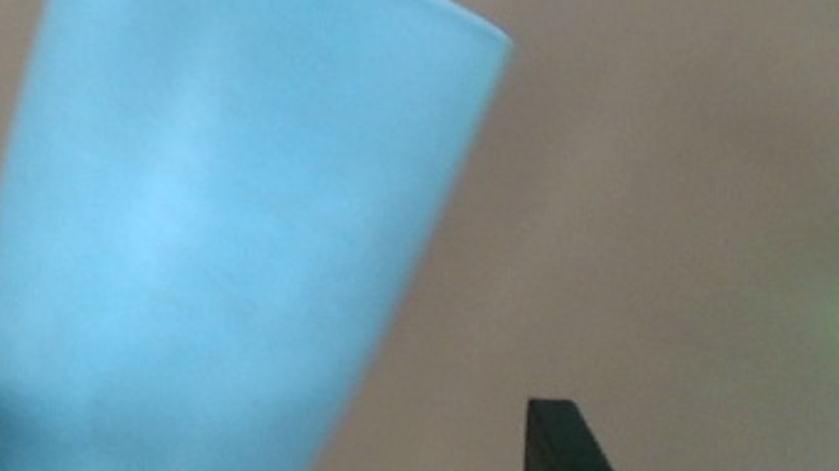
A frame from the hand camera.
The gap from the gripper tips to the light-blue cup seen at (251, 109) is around 7.4 centimeters.
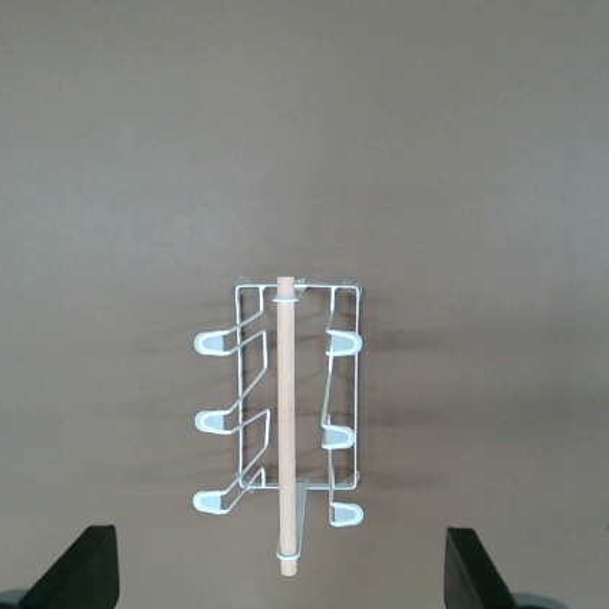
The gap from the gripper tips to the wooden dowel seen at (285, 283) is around 28.8 centimeters.
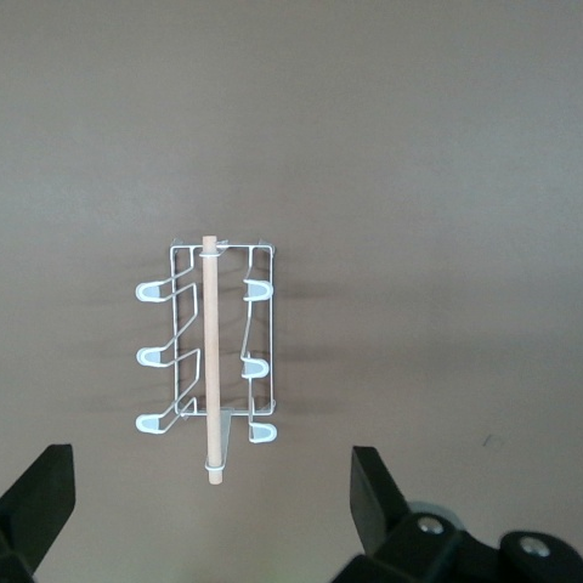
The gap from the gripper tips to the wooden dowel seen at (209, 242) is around 30.1 centimeters.
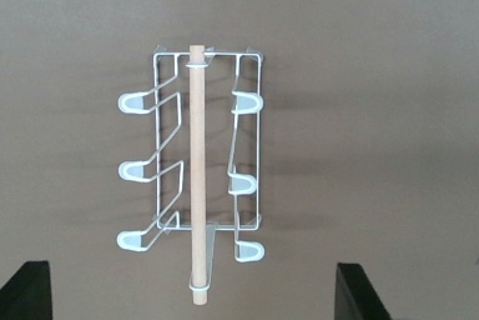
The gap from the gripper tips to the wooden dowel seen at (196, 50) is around 29.1 centimeters.
